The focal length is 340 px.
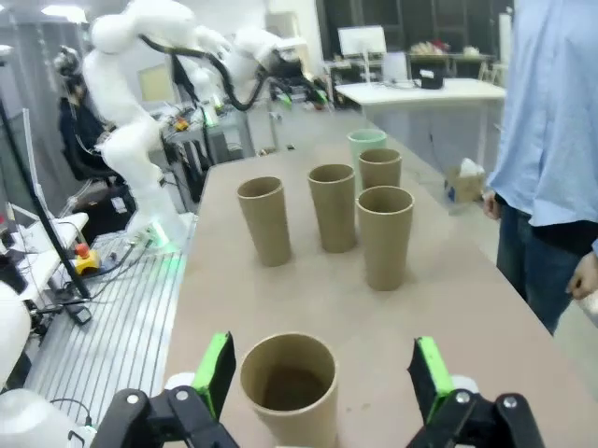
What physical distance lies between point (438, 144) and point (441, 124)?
228mm

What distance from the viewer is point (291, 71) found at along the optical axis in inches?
32.32

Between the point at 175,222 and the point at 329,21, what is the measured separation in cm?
562.6

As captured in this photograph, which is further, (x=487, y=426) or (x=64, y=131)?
(x=64, y=131)

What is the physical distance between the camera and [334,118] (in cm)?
482.7

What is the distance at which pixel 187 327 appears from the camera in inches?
21.61

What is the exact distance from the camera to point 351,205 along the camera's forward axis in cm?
60.5

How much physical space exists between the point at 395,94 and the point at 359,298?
5.646 ft

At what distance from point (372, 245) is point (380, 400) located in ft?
0.755

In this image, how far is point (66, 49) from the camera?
5.904 ft

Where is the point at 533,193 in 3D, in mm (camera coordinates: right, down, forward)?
(504, -93, 587)

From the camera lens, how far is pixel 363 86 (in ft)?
7.295

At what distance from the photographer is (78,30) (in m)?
4.175

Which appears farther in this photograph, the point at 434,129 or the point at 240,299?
the point at 434,129

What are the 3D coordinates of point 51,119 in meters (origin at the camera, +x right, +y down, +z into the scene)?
(-3.544, -1.684, 3.661)

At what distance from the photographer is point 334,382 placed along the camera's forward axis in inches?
10.06

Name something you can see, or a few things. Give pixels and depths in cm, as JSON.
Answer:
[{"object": "lone tan cup", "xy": [291, 386], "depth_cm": 33.9}]

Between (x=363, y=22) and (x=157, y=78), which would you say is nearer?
(x=157, y=78)
